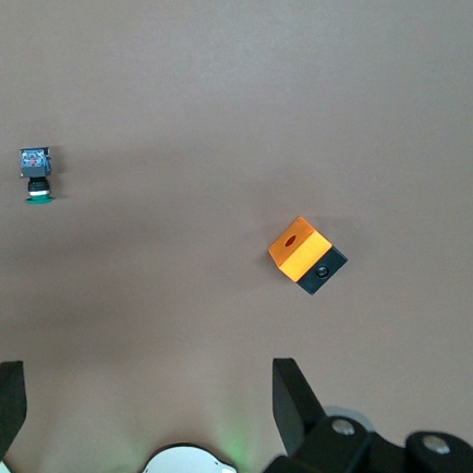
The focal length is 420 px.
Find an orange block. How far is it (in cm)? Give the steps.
Location: (301, 246)
Opposite edges: (279, 268), (316, 231)
Apparent span = sqrt((316 - 279)^2 + (268 - 231)^2) = 52 px
Actual span ≈ 7.0 cm
Distance from the camera = focal length * actual span / apparent span = 420 * 7.0 / 52 = 56.5 cm
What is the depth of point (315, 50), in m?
0.568
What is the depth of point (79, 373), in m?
0.703
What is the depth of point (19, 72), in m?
0.576
